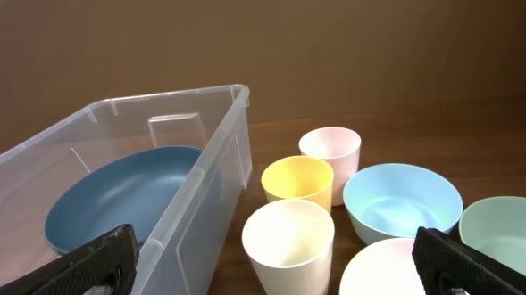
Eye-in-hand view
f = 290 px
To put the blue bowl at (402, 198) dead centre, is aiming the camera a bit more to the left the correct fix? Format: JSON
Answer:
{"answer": "no"}
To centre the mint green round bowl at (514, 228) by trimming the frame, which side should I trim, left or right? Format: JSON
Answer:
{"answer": "left"}
